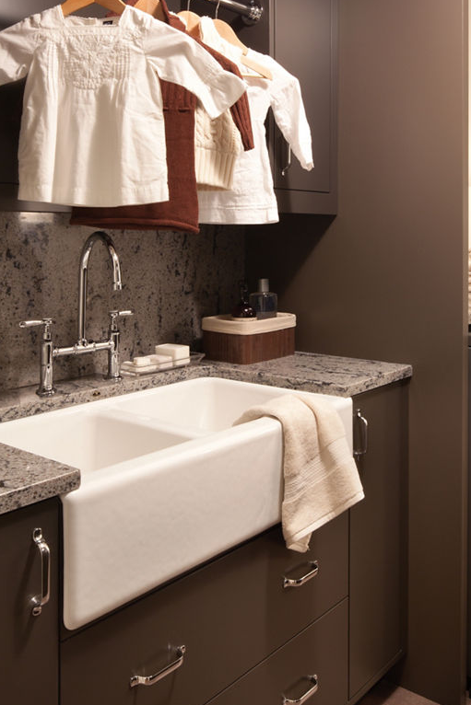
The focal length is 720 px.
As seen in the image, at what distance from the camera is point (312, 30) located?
2.07 meters

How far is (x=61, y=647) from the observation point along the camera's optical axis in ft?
3.72

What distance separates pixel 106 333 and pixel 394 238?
0.88 metres

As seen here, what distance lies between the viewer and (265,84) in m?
1.82

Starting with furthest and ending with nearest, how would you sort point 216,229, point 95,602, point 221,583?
1. point 216,229
2. point 221,583
3. point 95,602

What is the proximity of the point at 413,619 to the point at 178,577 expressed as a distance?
1.12 m

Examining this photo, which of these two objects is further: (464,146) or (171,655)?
(464,146)

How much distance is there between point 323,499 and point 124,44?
106 centimetres

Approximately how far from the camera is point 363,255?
2.18m

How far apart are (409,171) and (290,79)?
0.43m

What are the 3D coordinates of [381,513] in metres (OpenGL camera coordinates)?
(0.41, -0.45, -2.01)

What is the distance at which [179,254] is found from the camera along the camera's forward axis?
2253 millimetres

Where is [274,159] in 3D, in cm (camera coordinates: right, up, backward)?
(11, 54, -200)

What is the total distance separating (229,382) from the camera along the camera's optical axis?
2015 mm

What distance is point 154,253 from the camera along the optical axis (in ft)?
7.15

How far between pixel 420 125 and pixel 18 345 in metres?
1.25

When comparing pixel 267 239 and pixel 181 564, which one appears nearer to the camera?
pixel 181 564

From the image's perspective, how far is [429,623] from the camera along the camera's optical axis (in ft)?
6.94

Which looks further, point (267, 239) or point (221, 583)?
point (267, 239)

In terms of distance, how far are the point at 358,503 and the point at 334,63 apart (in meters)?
1.30

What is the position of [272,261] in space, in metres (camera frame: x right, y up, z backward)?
(0.12, 0.30, -2.41)

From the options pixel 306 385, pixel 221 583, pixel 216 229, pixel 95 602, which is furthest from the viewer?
pixel 216 229

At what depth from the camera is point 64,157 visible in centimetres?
148
